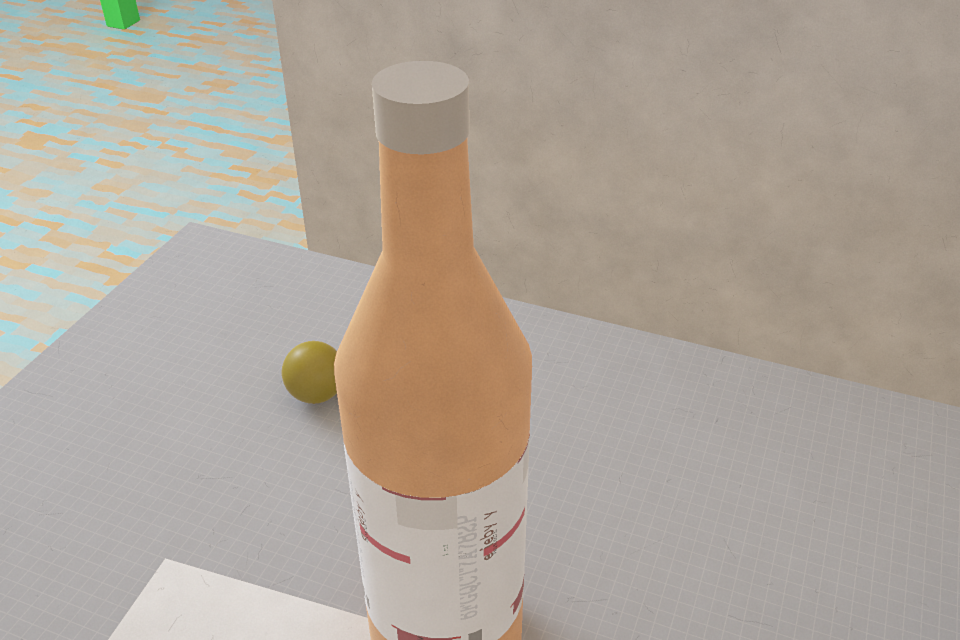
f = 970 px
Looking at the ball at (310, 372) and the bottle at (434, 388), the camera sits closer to the bottle.
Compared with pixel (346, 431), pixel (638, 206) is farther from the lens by 45.3 cm.
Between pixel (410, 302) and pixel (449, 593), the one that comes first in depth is pixel (410, 302).
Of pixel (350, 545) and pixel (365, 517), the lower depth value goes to pixel (365, 517).
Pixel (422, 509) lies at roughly 37.0 cm from the camera.
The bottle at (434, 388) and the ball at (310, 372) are 27.0 cm apart.
